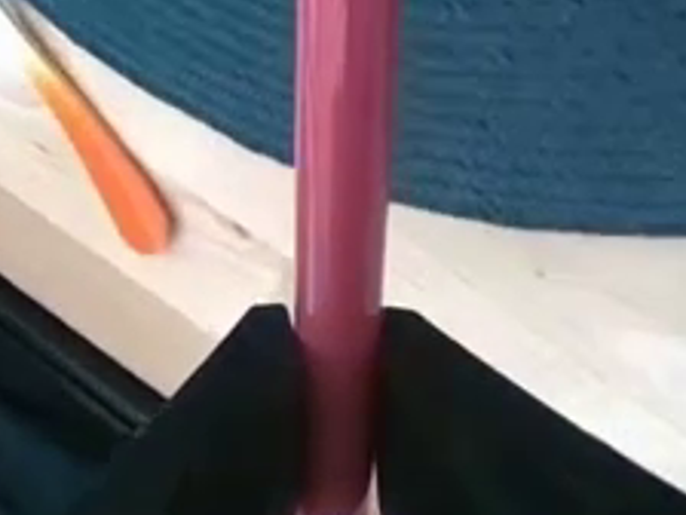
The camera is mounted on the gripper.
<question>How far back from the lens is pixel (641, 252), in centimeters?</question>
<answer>18.9 cm</answer>
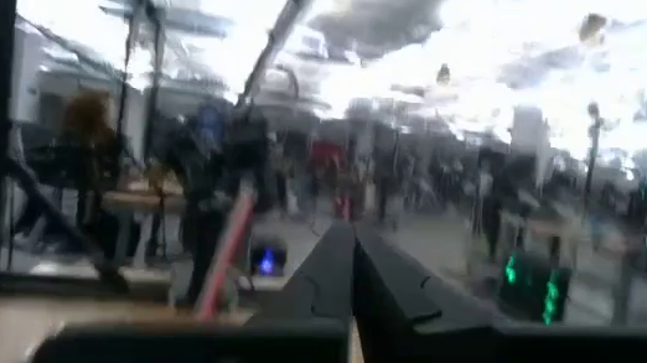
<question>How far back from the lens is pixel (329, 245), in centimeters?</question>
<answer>9.0 cm</answer>
